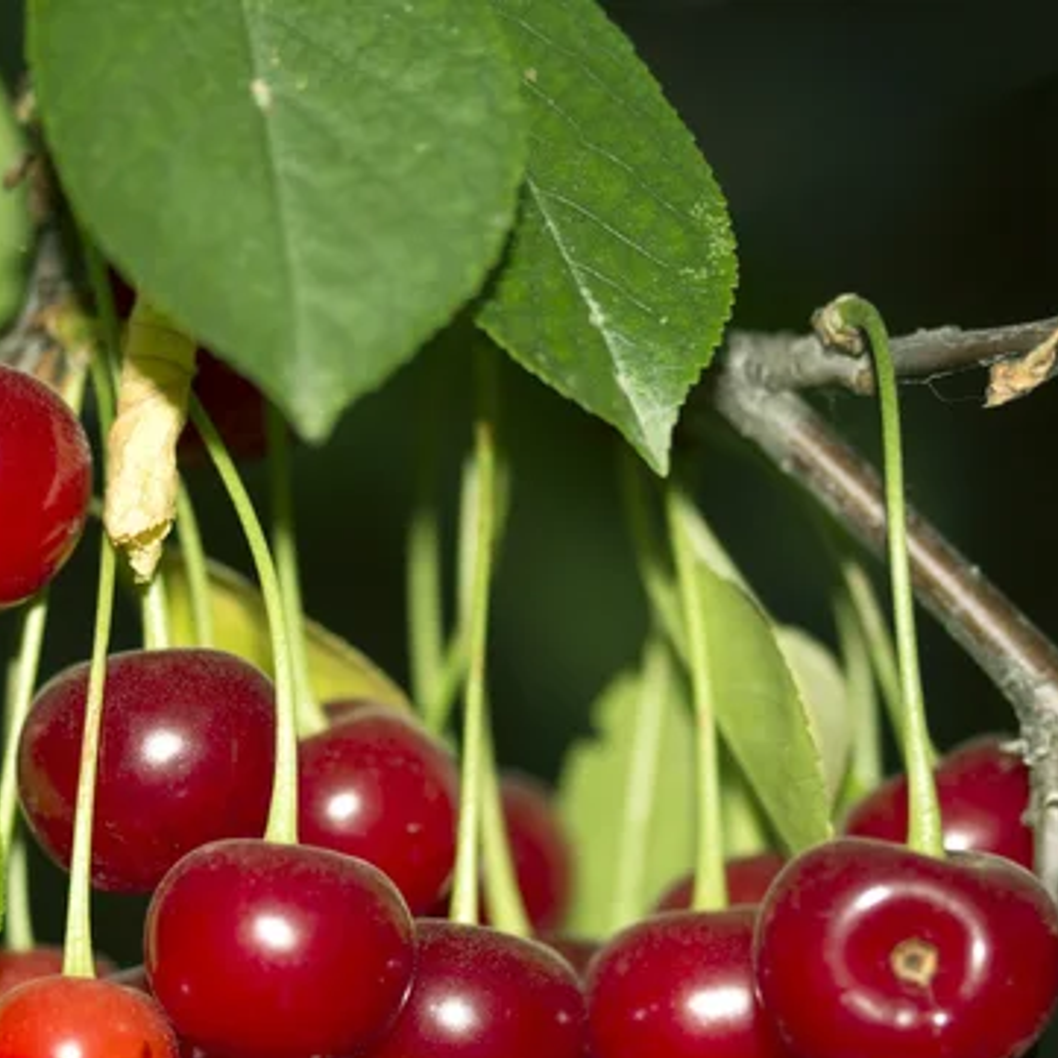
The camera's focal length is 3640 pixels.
I'd like the distance from the camera to the cherry stem located at column 473, row 640. Use centimetres. Answer in a sentence. Answer: The range from the camera to the cherry stem located at column 473, row 640 is 25.2 cm.
I'd like the distance from the camera to the bright red cherry located at column 909, row 962. Use centimetres. Answer in a sentence. Answer: The range from the camera to the bright red cherry located at column 909, row 962 is 22.7 cm.
I'd like the distance from the camera to the cluster of cherries located at column 265, row 907. Use centimetres. Answer in a sentence. Answer: The range from the camera to the cluster of cherries located at column 265, row 907 is 22.3 cm.
I'd like the distance from the camera to the green stem located at column 898, row 578. Use centimetres. Answer in a sentence. Answer: The range from the camera to the green stem located at column 898, row 578 is 24.0 cm.
Give the true size of the green stem located at column 898, row 578 along its longest axis. Use centimetres. Answer in a sentence. Answer: A ruler laid along the green stem located at column 898, row 578 would read about 3.6 cm.
